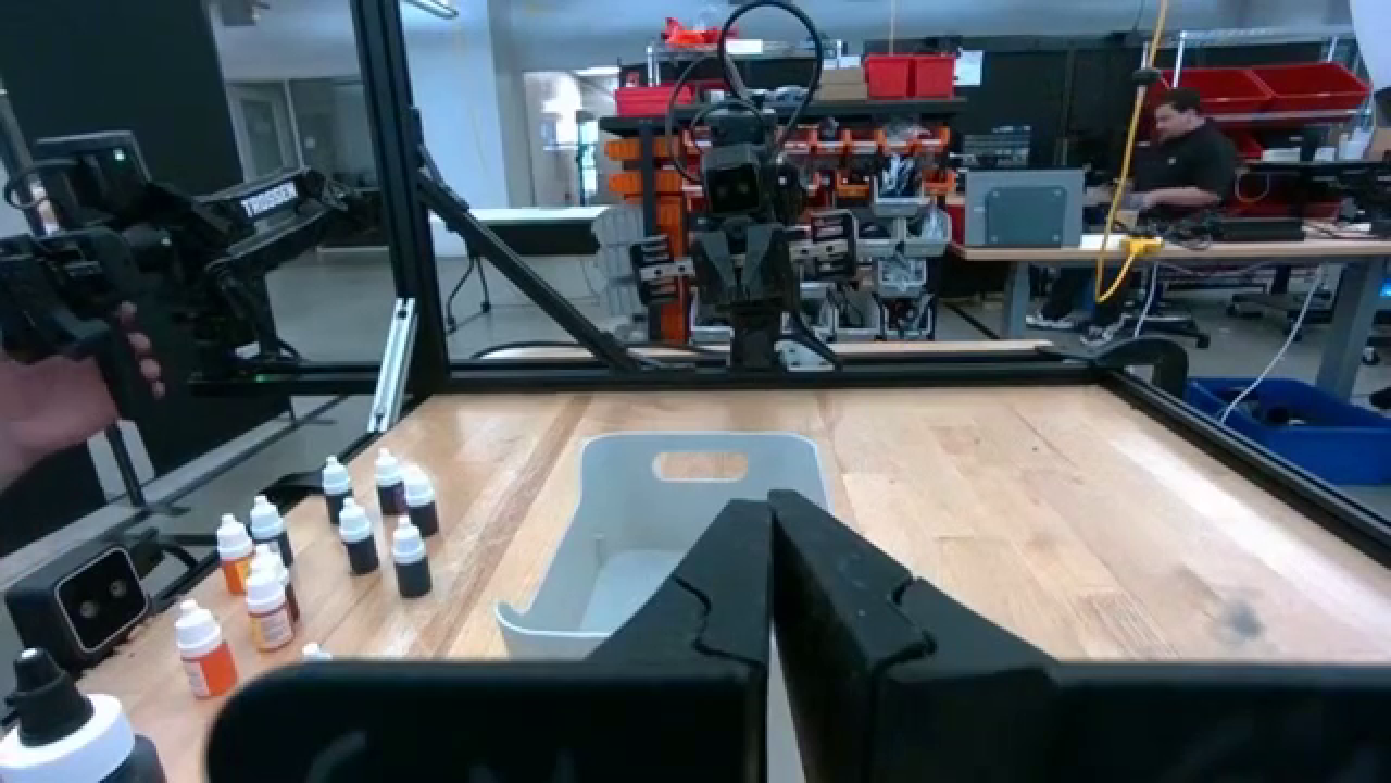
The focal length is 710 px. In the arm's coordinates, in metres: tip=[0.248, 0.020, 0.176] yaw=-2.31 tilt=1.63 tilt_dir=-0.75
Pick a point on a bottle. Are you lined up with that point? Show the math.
Bottle: pixel (74, 742)
Going straight down, the gripper lands: below the image
Error right in the image ≈ -0.201 m
Error up in the image ≈ 0.074 m
Image right, in the arm's axes = (cos(yaw), sin(yaw)) = (cos(-2.31), sin(-2.31)) = (-0.674, -0.739)
Image up, in the arm's axes = (-sin(yaw), cos(yaw)) = (0.739, -0.674)
Move = error right × image right + error up × image up = -0.201 × (-0.674, -0.739) + 0.074 × (0.739, -0.674) = (0.190, 0.099) m
Goal = tip + move = (0.248, 0.020) + (0.190, 0.099) = (0.438, 0.119) m
Distance to move = √(0.190² + 0.099²) = 0.214 m
Lined up (within 0.02 m)? 0.214 ≥ 0.02, so no
